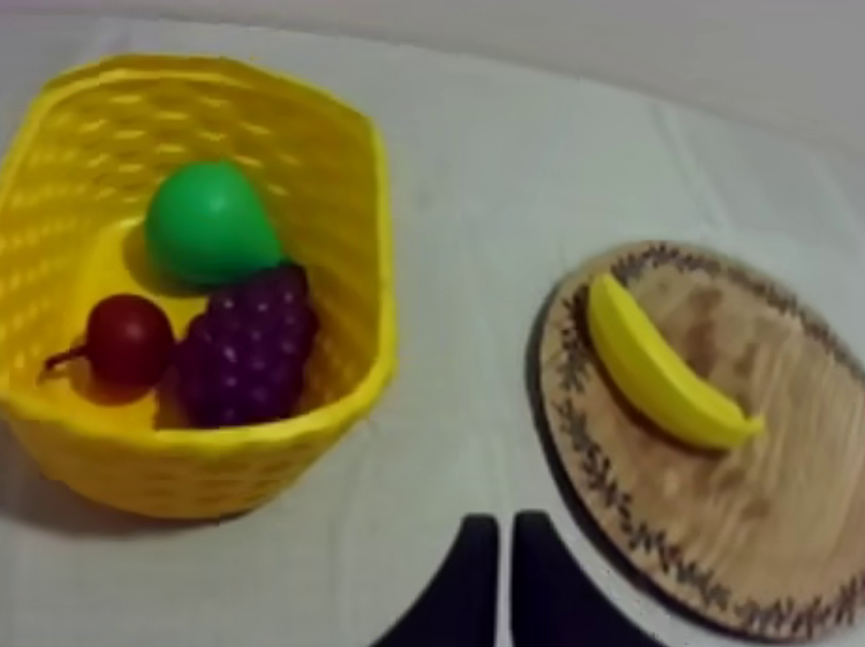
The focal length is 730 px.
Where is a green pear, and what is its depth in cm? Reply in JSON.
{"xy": [211, 222], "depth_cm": 36.2}
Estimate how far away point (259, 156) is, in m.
0.389
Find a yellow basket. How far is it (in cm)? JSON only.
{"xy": [27, 404], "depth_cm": 23.1}
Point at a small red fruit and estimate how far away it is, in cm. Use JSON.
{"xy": [128, 342], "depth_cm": 32.0}
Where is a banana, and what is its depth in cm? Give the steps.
Position in the image: (665, 370)
Endpoints: (631, 404), (678, 355)
Apparent span = √((678 − 631)² + (404 − 355)²) = 68 px
True span ≈ 4.1 cm
Distance from the camera = focal length × true span ÷ apparent span = 730 × 4.1 ÷ 68 = 44.0 cm
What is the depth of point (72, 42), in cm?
52.4
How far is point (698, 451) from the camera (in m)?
0.427
